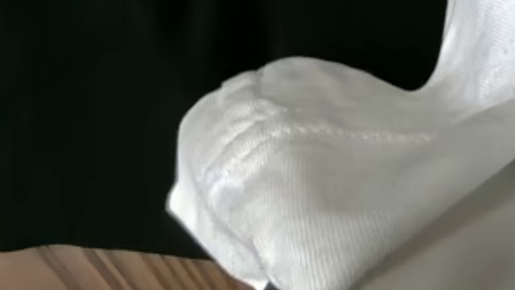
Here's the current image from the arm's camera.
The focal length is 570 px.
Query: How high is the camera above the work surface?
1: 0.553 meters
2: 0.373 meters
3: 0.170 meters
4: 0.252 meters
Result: 3: 0.170 meters
